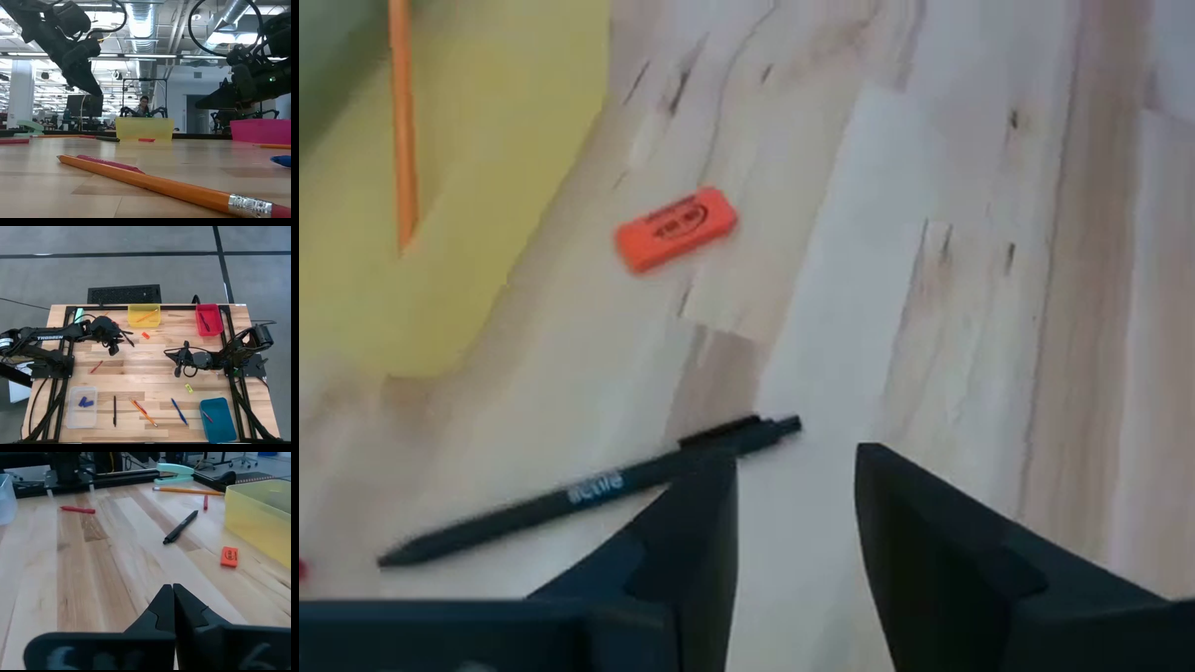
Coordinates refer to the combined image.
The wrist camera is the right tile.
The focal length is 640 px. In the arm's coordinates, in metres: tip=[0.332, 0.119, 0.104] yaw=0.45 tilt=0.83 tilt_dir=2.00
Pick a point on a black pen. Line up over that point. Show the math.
Black pen: pixel (590, 487)
Where the gripper would land: (760, 576)
Gap right in the image ≈ -0.057 m
Gap up in the image ≈ 0.027 m
Image right, in the arm's axes = (cos(yaw), sin(yaw)) = (cos(0.45), sin(0.45)) = (0.900, 0.435)
Image up, in the arm's axes = (-sin(yaw), cos(yaw)) = (-0.435, 0.900)
Move = gap right · image right + gap up · image up = -0.057 · (0.900, 0.435) + 0.027 · (-0.435, 0.900) = (-0.063, 0.000) m
New position = tip + move = (0.332, 0.119) + (-0.063, 0.000) = (0.269, 0.119) m
Length of the move = √((-0.063)² + 0.000²) = 0.063 m
Lined up before the move (within 0.02 m)? 0.063 ≥ 0.02, so no
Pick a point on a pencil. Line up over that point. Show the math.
Pencil: pixel (402, 119)
Where the gripper would land: (760, 576)
Gap right in the image ≈ -0.145 m
Gap up in the image ≈ 0.176 m
Image right, in the arm's axes = (cos(yaw), sin(yaw)) = (cos(0.45), sin(0.45)) = (0.900, 0.435)
Image up, in the arm's axes = (-sin(yaw), cos(yaw)) = (-0.435, 0.900)
Move = gap right · image right + gap up · image up = -0.145 · (0.900, 0.435) + 0.176 · (-0.435, 0.900) = (-0.207, 0.095) m
New position = tip + move = (0.332, 0.119) + (-0.207, 0.095) = (0.125, 0.214) m
Length of the move = √((-0.207)² + 0.095²) = 0.228 m
Lined up before the move (within 0.02 m)? 0.228 ≥ 0.02, so no
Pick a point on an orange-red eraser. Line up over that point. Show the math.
Orange-red eraser: pixel (676, 226)
Where the gripper would land: (760, 576)
Gap right in the image ≈ -0.033 m
Gap up in the image ≈ 0.135 m
Image right, in the arm's axes = (cos(yaw), sin(yaw)) = (cos(0.45), sin(0.45)) = (0.900, 0.435)
Image up, in the arm's axes = (-sin(yaw), cos(yaw)) = (-0.435, 0.900)
Move = gap right · image right + gap up · image up = -0.033 · (0.900, 0.435) + 0.135 · (-0.435, 0.900) = (-0.088, 0.107) m
New position = tip + move = (0.332, 0.119) + (-0.088, 0.107) = (0.244, 0.226) m
Length of the move = √((-0.088)² + 0.107²) = 0.139 m
Lined up before the move (within 0.02 m)? 0.139 ≥ 0.02, so no
